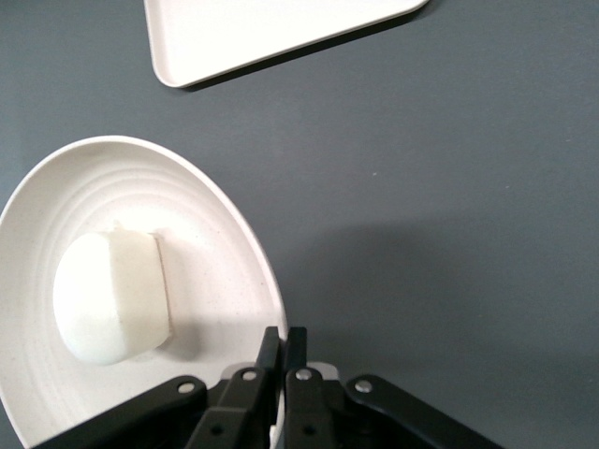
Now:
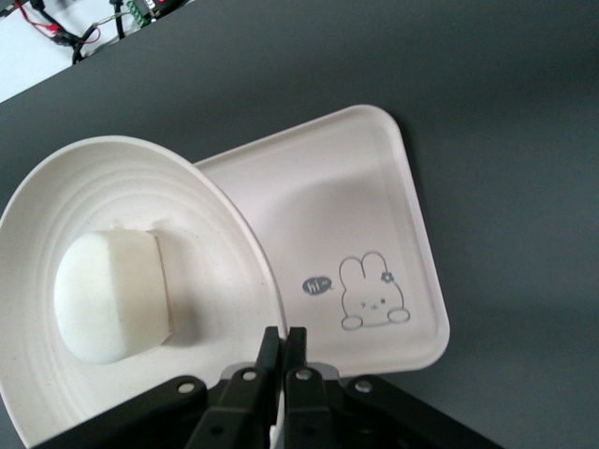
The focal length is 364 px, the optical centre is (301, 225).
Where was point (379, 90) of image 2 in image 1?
out of view
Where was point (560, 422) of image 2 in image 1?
[537, 50]
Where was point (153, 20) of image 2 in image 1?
out of view
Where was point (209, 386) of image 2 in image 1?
moved
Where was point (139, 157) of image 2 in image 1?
moved
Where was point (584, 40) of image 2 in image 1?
out of view
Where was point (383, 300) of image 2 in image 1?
out of view
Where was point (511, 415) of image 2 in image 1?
[492, 53]
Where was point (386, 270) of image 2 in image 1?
out of view
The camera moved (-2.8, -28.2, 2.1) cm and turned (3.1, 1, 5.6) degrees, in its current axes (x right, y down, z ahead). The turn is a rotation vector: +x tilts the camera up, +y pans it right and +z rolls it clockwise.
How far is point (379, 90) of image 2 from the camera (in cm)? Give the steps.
In image 1: out of view, so can't triangulate
Estimated depth ~ 30.4 cm
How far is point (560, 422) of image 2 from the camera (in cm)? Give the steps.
In image 1: (537, 50)
Lens distortion: small
Corrected for the turn = (537, 50) rotated by (-3.1, -1, -5.6) degrees = (506, 54)
Disparity in y = 54 - 422 = -368 px
Pixels from centre = 54 - 225 = -171 px
Depth = (focal length * move down - pixels from centre * move ahead) / disparity = (364 * (-28.2) - (-171) * 2.1) / (-368) = (-10264.8 - (-359.1)) / (-368) = -9905.7 / (-368) = 26.9 cm
